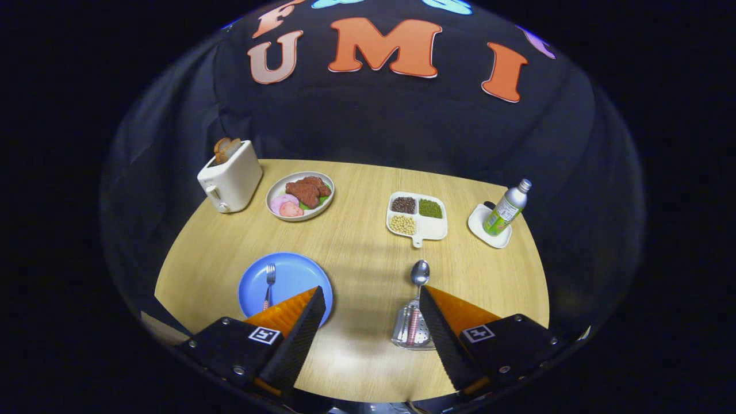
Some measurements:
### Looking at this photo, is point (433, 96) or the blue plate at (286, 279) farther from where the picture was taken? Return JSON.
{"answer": "point (433, 96)"}

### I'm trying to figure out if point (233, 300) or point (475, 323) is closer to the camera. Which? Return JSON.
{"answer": "point (475, 323)"}

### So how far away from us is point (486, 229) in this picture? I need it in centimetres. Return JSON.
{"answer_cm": 42.5}

